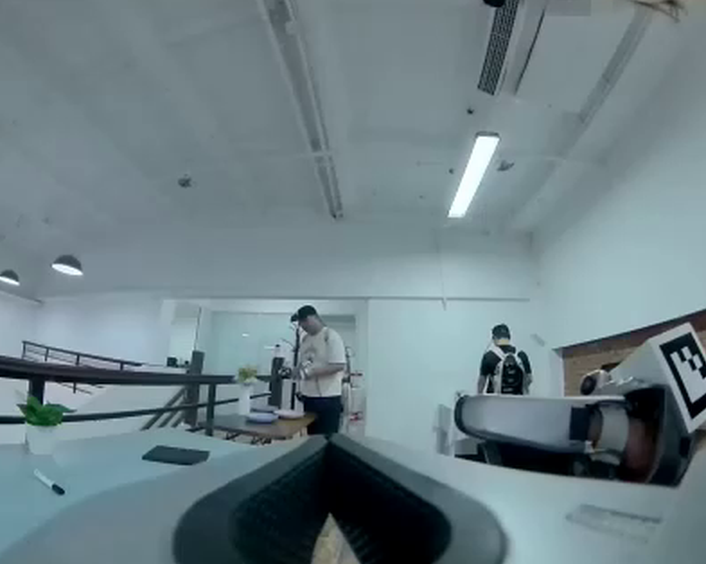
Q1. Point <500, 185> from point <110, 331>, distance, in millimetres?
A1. 6951

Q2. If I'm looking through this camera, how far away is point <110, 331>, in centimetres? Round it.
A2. 403

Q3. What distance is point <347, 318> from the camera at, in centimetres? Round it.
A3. 576

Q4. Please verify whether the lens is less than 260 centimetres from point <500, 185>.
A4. nope

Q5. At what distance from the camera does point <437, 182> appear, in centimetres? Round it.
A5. 347

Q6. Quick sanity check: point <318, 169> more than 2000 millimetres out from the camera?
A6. yep

